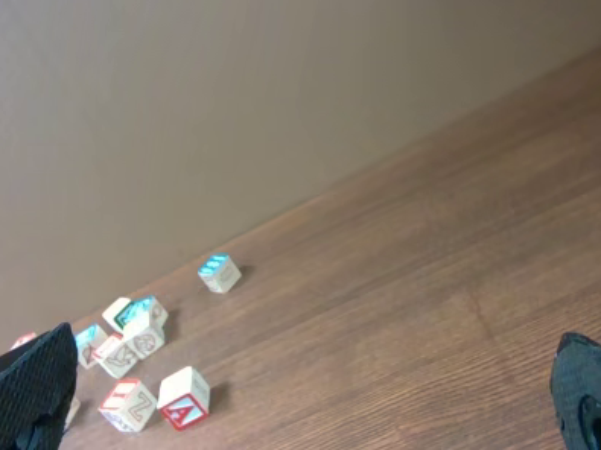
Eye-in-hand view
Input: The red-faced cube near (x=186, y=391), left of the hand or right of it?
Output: It's left for the red-faced cube near (x=186, y=391).
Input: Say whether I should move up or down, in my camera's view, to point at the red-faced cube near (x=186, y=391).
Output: Direction: down.
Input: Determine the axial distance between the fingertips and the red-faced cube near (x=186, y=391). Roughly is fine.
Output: 0.20m along the approach axis.
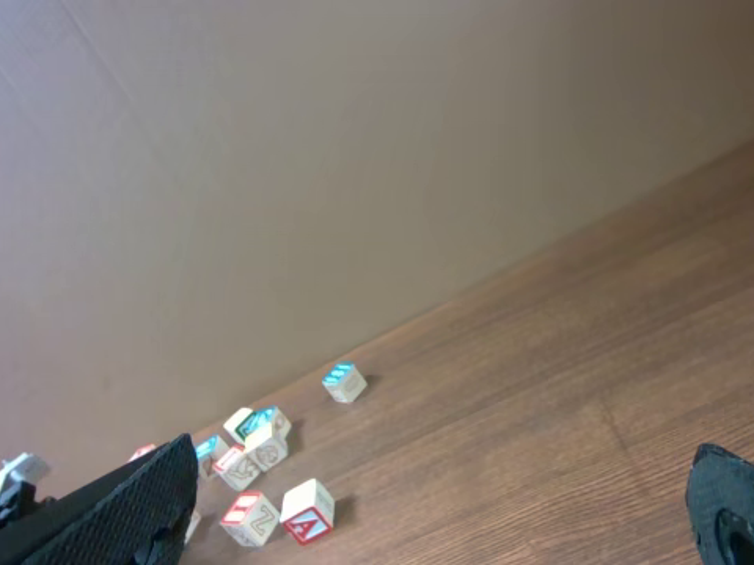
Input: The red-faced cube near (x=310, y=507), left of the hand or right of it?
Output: It's left for the red-faced cube near (x=310, y=507).
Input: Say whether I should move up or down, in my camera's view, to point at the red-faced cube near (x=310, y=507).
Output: Direction: down.
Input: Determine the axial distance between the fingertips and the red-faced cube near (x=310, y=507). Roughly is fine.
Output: 0.20m along the approach axis.
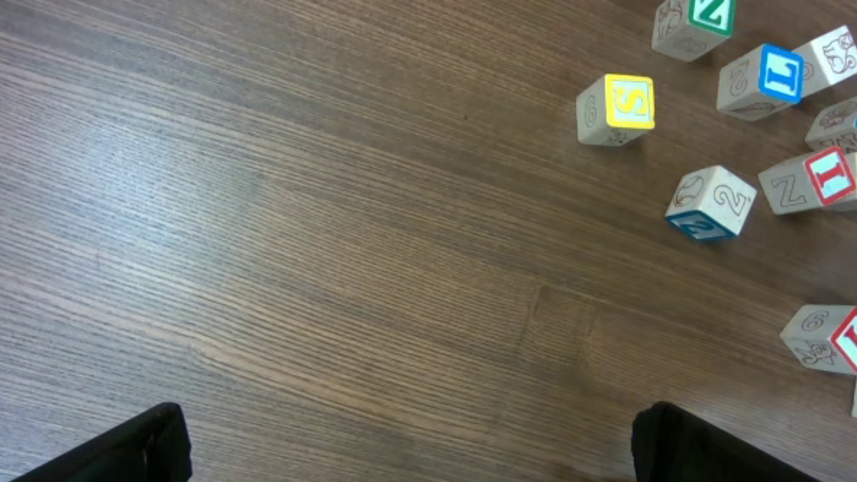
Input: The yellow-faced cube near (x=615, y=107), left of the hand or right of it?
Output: It's right for the yellow-faced cube near (x=615, y=107).
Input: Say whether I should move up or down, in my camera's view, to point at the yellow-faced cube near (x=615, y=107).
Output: Direction: up.
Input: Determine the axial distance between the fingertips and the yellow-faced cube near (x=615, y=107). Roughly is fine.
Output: 0.19m along the approach axis.
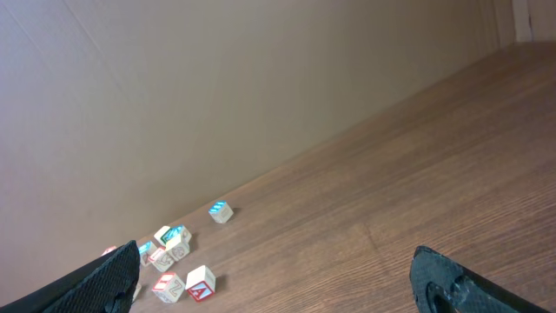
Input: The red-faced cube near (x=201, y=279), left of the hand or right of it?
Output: It's left for the red-faced cube near (x=201, y=279).
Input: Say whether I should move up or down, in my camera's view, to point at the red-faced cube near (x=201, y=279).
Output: Direction: down.
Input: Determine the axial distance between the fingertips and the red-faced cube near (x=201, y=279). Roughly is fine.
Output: 0.20m along the approach axis.
